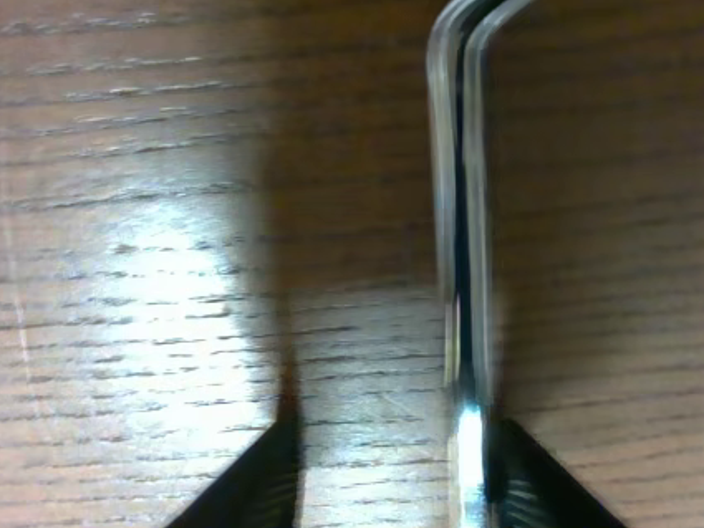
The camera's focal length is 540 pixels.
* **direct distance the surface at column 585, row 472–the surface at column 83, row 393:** 9 centimeters
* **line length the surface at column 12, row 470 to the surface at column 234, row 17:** 9 centimeters
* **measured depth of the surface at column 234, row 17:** 7 centimeters
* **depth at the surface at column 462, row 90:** 7 centimeters
